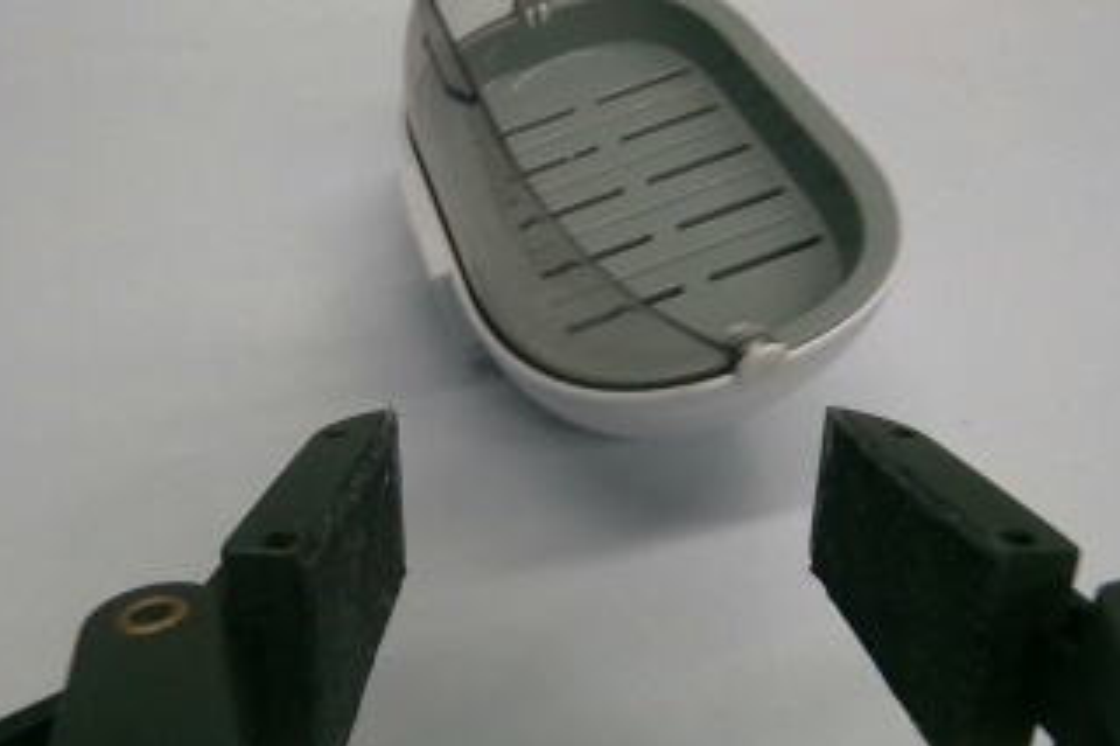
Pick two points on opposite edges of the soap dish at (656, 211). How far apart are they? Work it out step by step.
True size ~ 9.7 cm
Edges: (411, 218), (897, 218)
Apparent size = 897 - 411 = 486 px
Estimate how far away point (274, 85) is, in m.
0.240
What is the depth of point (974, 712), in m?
0.071
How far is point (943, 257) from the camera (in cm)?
22.8
